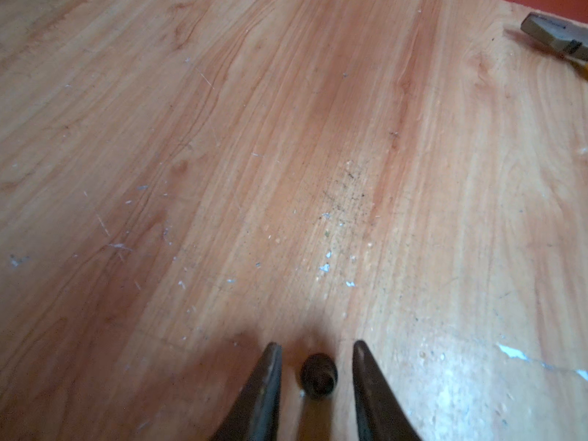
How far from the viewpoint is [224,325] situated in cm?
11.6

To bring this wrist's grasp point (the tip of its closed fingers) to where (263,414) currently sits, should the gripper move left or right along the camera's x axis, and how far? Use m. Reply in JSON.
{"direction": "left", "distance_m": 0.017}

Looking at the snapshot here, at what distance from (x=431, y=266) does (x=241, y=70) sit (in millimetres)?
170

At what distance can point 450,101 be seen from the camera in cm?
16.7

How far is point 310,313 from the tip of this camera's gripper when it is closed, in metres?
0.022

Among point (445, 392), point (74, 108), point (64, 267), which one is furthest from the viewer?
point (74, 108)

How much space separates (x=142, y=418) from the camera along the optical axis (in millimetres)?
104

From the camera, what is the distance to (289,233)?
132mm

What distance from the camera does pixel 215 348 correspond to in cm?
11.3

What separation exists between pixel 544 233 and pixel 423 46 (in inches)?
6.15

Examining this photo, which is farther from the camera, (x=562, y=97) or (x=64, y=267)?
(x=562, y=97)

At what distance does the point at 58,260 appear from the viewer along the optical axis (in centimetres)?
12.7

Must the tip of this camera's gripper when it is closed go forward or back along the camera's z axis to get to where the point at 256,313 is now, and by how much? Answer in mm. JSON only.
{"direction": "forward", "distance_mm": 21}

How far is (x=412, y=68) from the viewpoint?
0.179 meters

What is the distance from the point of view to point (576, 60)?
0.187 meters

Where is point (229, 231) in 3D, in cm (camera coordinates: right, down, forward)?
(-3.3, 0.5, 13.2)

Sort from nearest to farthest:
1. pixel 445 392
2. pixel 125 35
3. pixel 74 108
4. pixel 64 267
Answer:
pixel 445 392 → pixel 64 267 → pixel 74 108 → pixel 125 35

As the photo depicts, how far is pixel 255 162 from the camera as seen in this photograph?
0.147 meters

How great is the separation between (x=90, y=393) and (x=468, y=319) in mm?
167

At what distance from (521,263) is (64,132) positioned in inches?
10.50

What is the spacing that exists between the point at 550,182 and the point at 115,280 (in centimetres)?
25.2

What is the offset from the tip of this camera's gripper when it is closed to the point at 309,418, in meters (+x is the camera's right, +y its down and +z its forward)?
(-0.002, 0.028, 0.006)

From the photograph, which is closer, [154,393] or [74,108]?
[154,393]

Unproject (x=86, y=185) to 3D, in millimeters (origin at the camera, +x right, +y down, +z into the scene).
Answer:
(-109, -18, 141)

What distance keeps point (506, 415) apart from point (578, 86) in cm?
23.8

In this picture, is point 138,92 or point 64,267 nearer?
point 64,267

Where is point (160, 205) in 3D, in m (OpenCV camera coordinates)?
(-0.069, -0.008, 0.137)
